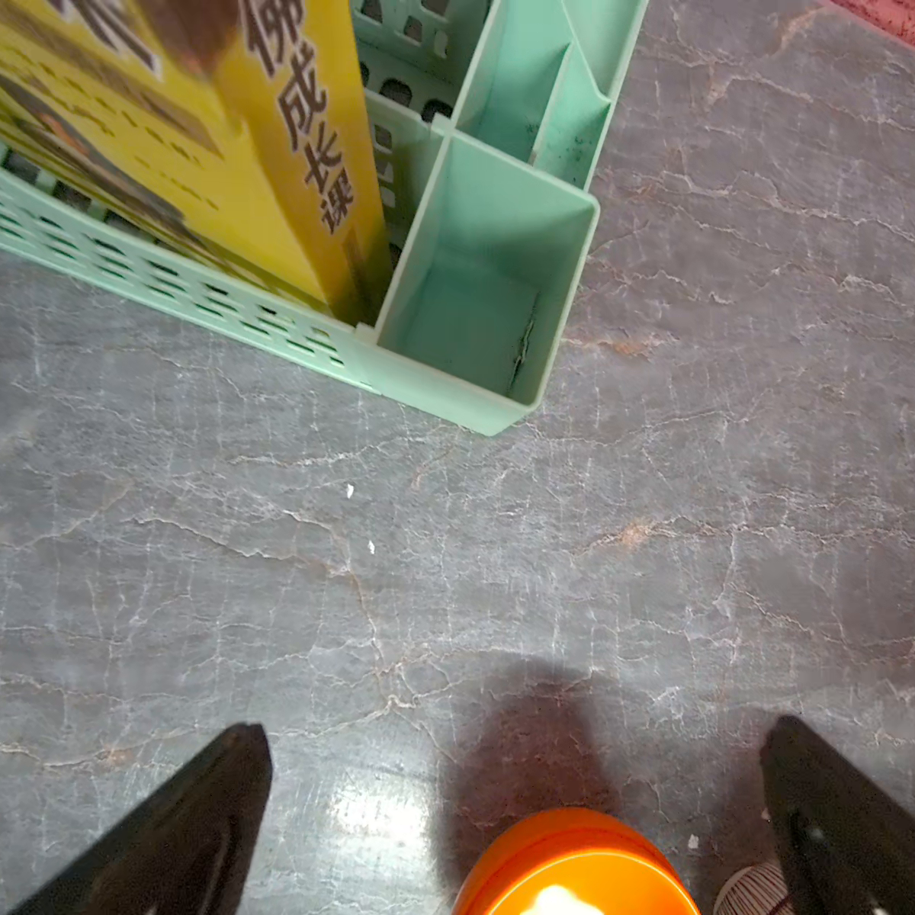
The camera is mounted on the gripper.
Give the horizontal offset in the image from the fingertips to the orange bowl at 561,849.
1.9 cm to the right
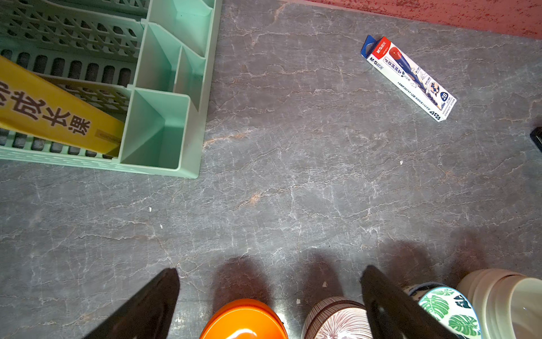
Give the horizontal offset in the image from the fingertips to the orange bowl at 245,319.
2.9 cm to the left
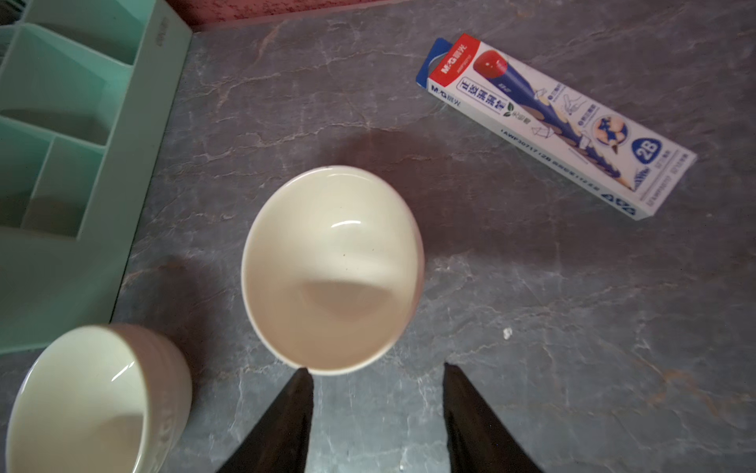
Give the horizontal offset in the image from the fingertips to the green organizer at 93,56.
26.4 cm to the left
